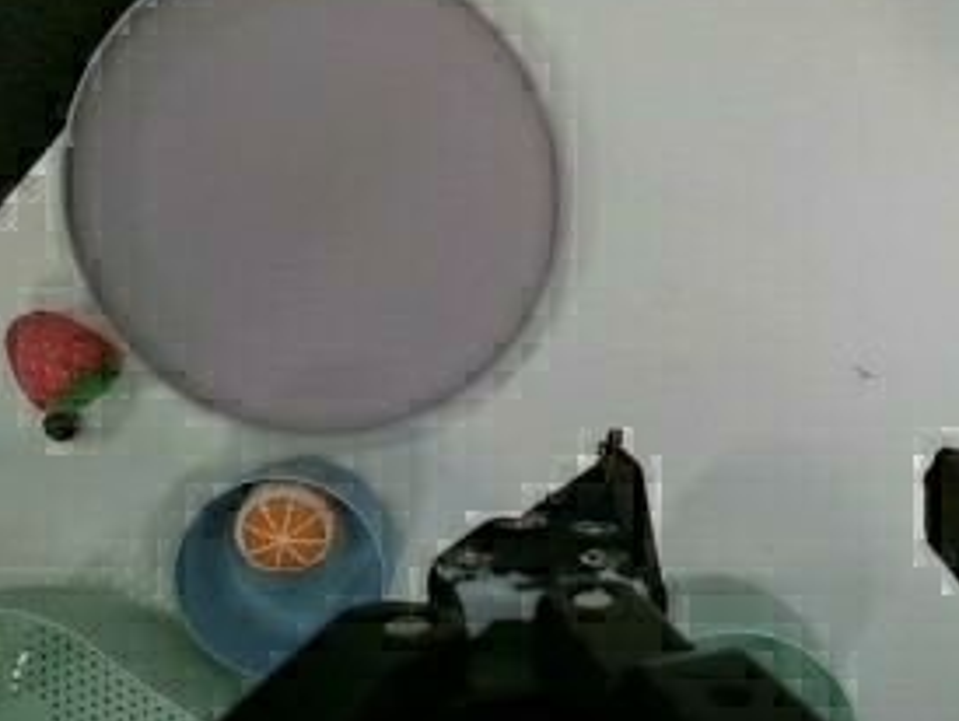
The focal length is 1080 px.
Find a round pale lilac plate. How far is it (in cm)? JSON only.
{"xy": [313, 187], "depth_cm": 49.2}
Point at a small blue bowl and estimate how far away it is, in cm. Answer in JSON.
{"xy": [250, 614], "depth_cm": 48.4}
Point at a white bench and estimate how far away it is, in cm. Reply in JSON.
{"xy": [908, 211], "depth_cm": 50.6}
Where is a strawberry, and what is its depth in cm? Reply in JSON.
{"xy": [57, 358], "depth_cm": 47.7}
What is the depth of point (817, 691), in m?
0.488
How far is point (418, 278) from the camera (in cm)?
49.4
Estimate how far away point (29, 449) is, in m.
0.494
